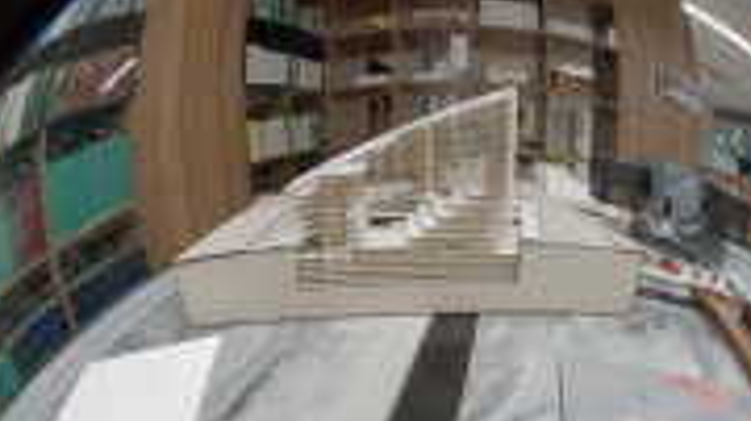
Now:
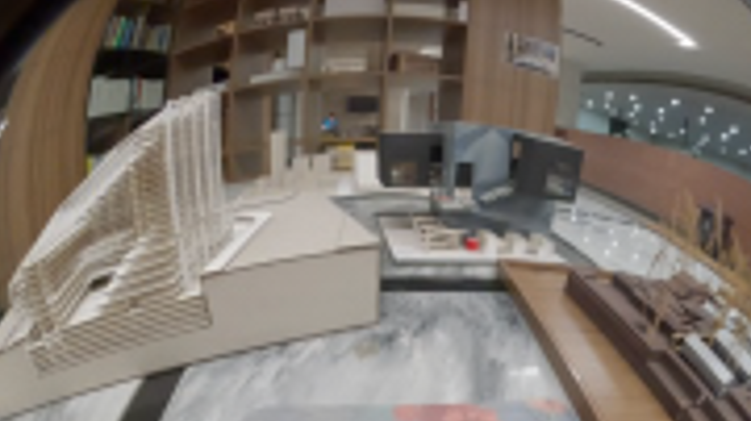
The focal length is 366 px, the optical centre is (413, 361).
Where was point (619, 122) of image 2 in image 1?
[747, 164]
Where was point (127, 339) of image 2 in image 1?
[431, 276]
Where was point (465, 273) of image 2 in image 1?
[668, 289]
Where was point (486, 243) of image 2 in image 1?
[681, 269]
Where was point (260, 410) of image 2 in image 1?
[568, 358]
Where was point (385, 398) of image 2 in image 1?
[654, 366]
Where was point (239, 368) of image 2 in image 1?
[534, 325]
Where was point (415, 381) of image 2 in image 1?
[668, 359]
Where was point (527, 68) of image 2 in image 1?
[674, 103]
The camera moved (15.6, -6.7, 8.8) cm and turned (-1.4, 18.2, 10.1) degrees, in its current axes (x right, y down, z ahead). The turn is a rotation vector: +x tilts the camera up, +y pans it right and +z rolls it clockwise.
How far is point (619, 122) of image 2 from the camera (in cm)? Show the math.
Same point in image 1: (747, 164)
Lens distortion: too large to triangulate
Depth by eye: about 489.9 cm
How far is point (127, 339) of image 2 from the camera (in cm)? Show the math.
Same point in image 1: (431, 276)
Lens distortion: too large to triangulate
Depth by eye: about 26.3 cm
